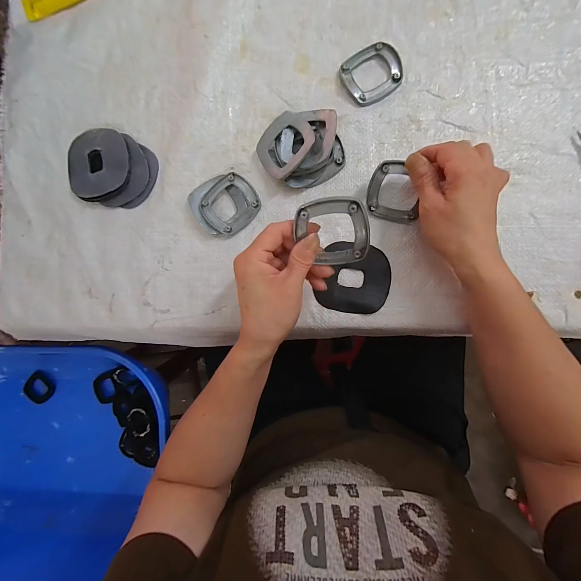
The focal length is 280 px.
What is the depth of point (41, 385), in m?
0.604
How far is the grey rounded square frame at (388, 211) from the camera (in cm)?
28.7
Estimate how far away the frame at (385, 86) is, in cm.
30.2
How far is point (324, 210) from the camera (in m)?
0.229
